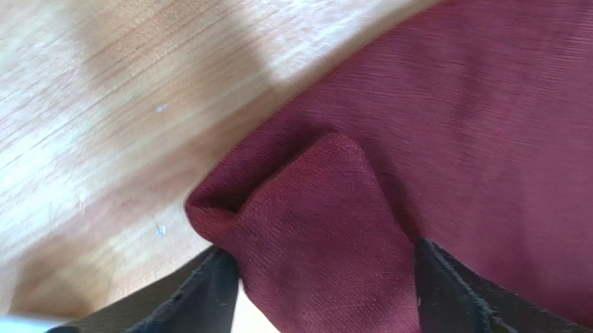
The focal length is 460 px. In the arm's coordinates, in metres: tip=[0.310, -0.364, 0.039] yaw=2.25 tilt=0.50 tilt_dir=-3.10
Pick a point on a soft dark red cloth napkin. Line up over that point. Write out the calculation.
Soft dark red cloth napkin: at (534, 131)
Where the gripper would land: (320, 233)
Offset right in the picture ~ 0.094 m
Offset up in the picture ~ 0.023 m
Picture right, in the arm's axes = (cos(yaw), sin(yaw)) = (cos(2.25), sin(2.25)) = (-0.628, 0.778)
Picture up, in the arm's axes = (-sin(yaw), cos(yaw)) = (-0.778, -0.628)
Move = offset right * picture right + offset up * picture up = 0.094 * (-0.628, 0.778) + 0.023 * (-0.778, -0.628) = (-0.077, 0.059) m
Goal = tip + move = (0.310, -0.364) + (-0.077, 0.059) = (0.233, -0.305) m
Length of the move = sqrt((-0.077)**2 + 0.059**2) = 0.097 m
Lined up already (within 0.02 m)? 0.097 >= 0.02, so no
